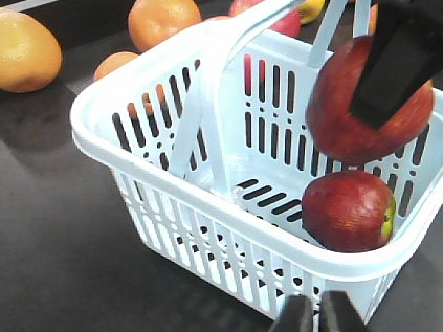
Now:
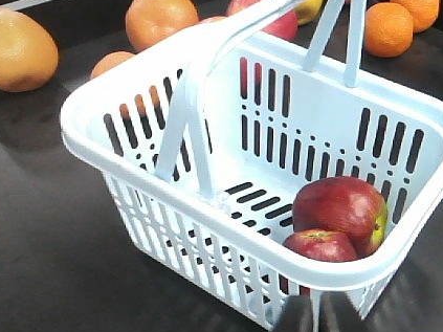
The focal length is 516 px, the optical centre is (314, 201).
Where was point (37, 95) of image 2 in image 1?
[39, 96]
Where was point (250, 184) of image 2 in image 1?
[256, 181]
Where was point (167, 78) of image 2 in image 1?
[172, 76]
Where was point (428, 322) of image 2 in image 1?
[435, 319]
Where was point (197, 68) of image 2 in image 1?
[207, 63]
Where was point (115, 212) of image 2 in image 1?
[124, 210]
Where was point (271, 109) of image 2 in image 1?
[276, 105]
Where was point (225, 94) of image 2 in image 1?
[231, 91]
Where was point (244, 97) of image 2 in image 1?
[248, 95]
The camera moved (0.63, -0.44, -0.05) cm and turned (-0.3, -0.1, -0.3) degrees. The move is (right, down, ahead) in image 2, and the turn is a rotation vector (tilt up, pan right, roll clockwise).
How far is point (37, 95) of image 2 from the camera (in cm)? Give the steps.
Match in image 1: (39, 96)
Lens distortion: small
Without the rotation = (39, 96) rotated by (0.3, 0.1, 0.3) degrees = (40, 92)
Disparity in x = 40 - 37 = 3 px, too small to triangulate
Depth: about 63.8 cm
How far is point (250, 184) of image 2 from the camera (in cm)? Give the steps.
Match in image 1: (256, 181)
Lens distortion: small
Without the rotation = (256, 181) rotated by (0.3, 0.1, 0.3) degrees = (257, 178)
Disparity in x = 257 - 250 = 7 px, too small to triangulate
Depth: about 54.3 cm
